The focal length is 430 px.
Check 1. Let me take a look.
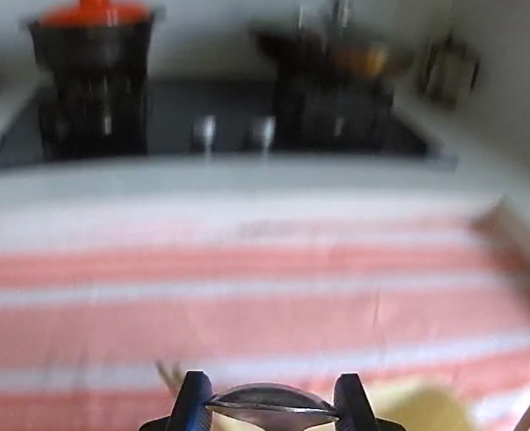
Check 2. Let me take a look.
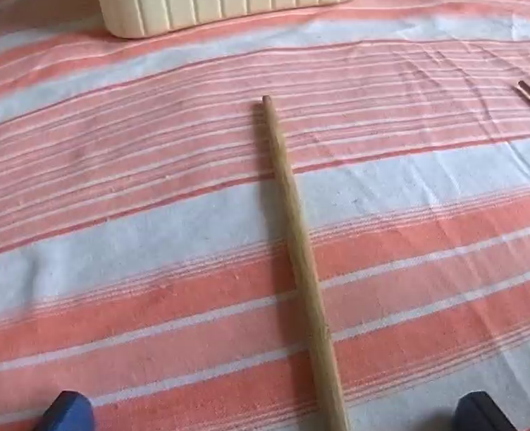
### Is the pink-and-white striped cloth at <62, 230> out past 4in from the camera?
Yes

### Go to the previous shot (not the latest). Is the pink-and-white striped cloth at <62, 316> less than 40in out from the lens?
Yes

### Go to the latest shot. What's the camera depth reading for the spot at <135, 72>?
7.9in

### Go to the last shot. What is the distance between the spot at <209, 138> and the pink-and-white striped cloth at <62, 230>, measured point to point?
2.6in

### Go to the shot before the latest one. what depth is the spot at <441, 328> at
17.3in

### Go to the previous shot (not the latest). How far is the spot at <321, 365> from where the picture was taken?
15.0in

